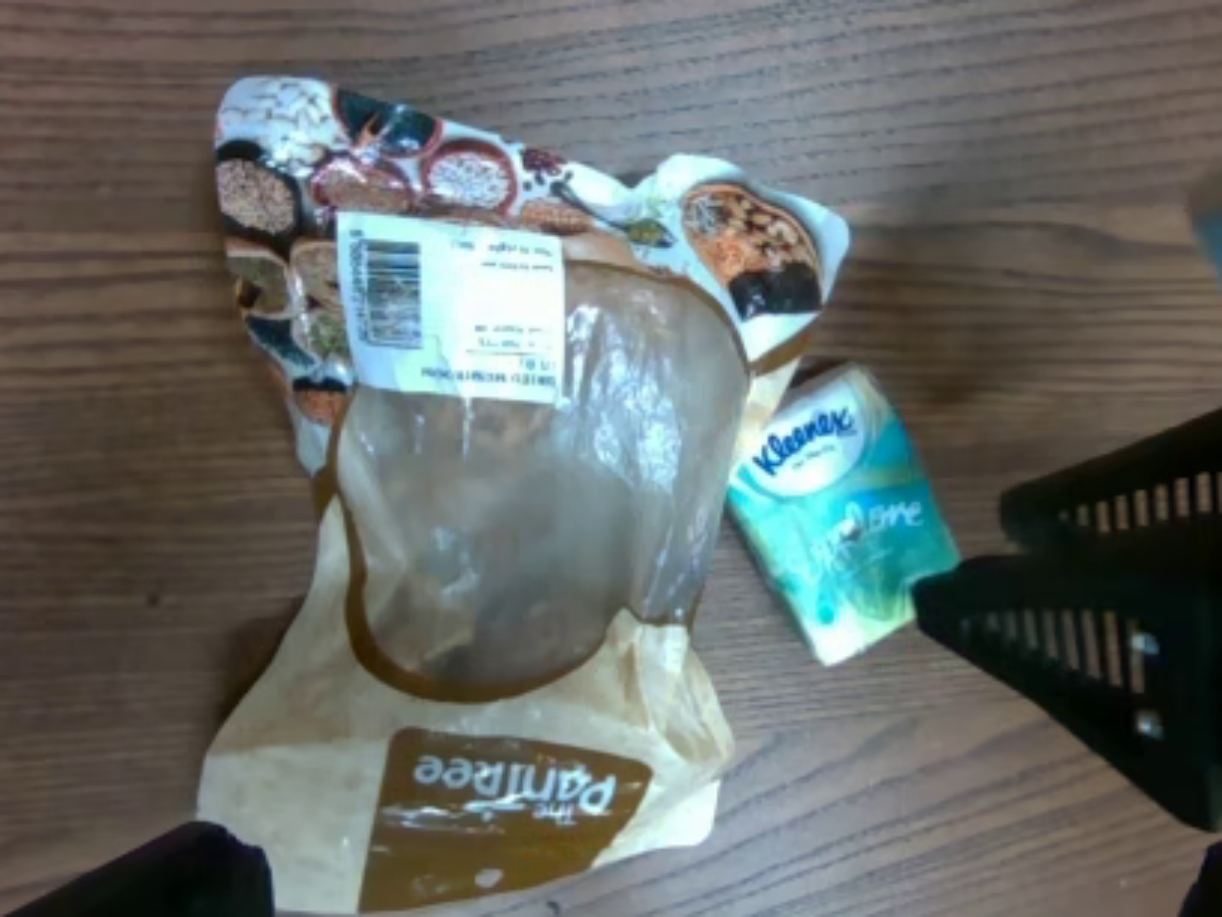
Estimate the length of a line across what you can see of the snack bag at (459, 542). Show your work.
Real span ≈ 20.8 cm
Opposite edges: (386, 910), (538, 149)
Apparent span = √((538 - 386)² + (910 - 149)²) = 776 px
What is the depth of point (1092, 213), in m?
0.300
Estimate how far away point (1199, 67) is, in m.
0.297
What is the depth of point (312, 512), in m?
0.271
